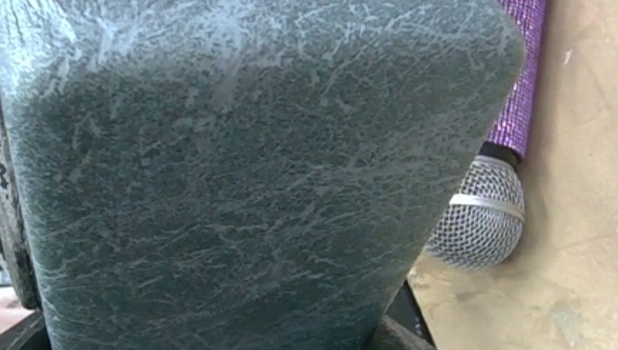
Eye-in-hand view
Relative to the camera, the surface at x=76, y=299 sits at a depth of 8.9 cm.
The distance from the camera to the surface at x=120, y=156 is 7.2 cm.
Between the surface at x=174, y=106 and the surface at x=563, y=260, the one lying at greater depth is the surface at x=563, y=260.
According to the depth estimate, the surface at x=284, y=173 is 8.3 cm from the camera.
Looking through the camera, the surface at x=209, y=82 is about 6.9 cm away.
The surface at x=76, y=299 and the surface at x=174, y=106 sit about 3.9 cm from each other.
